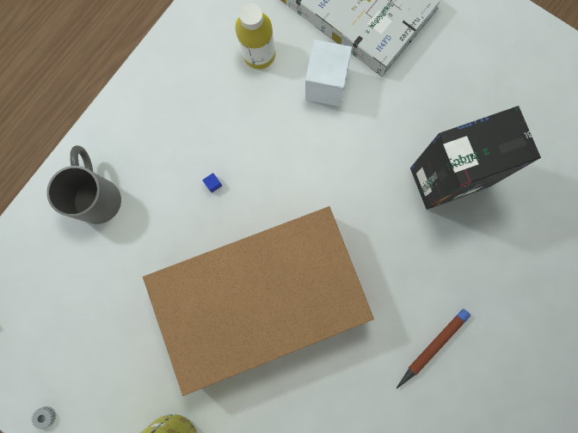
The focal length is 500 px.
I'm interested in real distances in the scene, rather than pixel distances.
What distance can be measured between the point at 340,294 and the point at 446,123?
1.025 feet

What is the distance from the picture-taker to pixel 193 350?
0.63m

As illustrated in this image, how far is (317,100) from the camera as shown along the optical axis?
2.433 feet

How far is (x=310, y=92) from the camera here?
2.349 feet

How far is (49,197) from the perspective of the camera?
664 millimetres

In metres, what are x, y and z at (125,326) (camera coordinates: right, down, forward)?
(-0.225, 0.153, 0.711)

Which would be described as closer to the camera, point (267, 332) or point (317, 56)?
point (267, 332)

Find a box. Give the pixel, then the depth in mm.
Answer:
(474, 157), 557 mm

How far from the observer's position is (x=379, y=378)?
686mm

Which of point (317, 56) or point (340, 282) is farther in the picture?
point (317, 56)

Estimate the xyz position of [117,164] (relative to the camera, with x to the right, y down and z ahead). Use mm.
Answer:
(-247, -75, 746)

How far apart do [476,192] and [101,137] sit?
0.55m

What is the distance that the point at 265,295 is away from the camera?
633 millimetres

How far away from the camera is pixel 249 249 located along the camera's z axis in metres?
0.64

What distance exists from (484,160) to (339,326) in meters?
0.27

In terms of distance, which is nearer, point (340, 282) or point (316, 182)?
point (340, 282)

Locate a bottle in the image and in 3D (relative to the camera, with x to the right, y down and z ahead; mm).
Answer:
(255, 37), at (-44, -240, 676)

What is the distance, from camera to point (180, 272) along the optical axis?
64.2 cm

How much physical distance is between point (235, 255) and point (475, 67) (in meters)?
0.46

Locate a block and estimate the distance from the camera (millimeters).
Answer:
(212, 182), 717 millimeters
